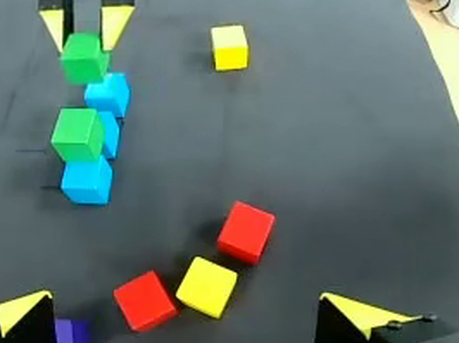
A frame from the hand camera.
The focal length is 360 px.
Suppose the image were accidentally flipped horizontally. Would the green cube @ 81,133 then show up to the right or left of the red cube @ 245,231? Answer: Right
Which side of the green cube @ 81,133, right or left from the camera's view, can a gripper come in from sideways with no risk of bumping the yellow cube @ 207,283? Answer: Left
With y pointing up, when moving the mouse from the yellow cube @ 207,283 to the red cube @ 245,231, is the vertical offset positive or negative? Answer: Positive
